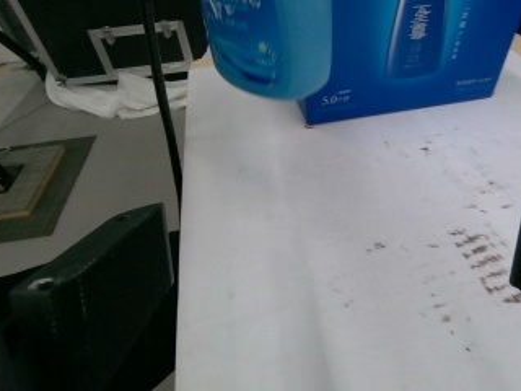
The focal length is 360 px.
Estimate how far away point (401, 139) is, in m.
0.396
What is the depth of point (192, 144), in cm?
41.0
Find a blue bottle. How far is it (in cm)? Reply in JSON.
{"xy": [267, 35], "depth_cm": 17.6}
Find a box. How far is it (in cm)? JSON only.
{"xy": [420, 49], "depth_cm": 38.6}
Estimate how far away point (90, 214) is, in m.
1.253
